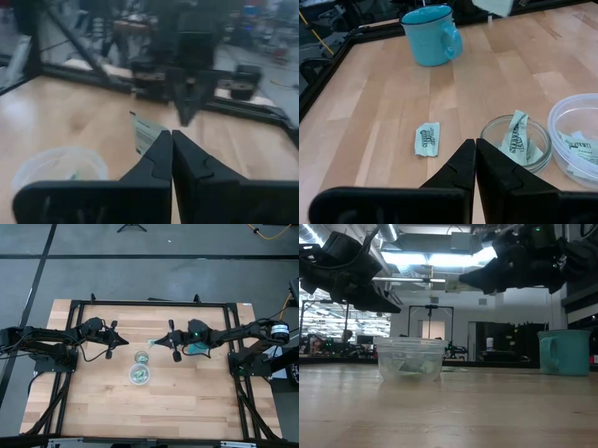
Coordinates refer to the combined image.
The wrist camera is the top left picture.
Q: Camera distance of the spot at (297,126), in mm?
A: Approximately 517mm.
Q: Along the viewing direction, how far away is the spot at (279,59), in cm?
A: I'd estimate 396.0cm.
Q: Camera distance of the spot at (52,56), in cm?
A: Close to 61.2cm.
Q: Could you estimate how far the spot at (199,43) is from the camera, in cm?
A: It's 26.3cm away.
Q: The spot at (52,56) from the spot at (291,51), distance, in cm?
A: About 483.6cm, straight-line.
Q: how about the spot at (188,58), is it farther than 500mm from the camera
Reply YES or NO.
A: NO.
